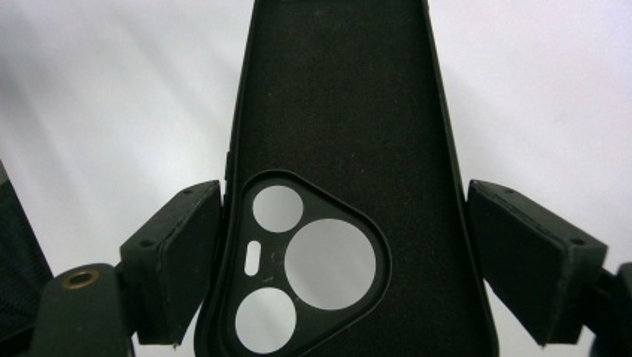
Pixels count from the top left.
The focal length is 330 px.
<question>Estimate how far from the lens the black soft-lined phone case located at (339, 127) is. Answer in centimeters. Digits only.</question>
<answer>10.1</answer>
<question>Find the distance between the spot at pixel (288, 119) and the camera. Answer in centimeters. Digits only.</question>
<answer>10.2</answer>
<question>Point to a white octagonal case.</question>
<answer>white octagonal case not visible</answer>
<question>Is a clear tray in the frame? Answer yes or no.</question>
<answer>no</answer>
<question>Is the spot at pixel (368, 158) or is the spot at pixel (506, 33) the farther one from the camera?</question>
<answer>spot at pixel (506, 33)</answer>
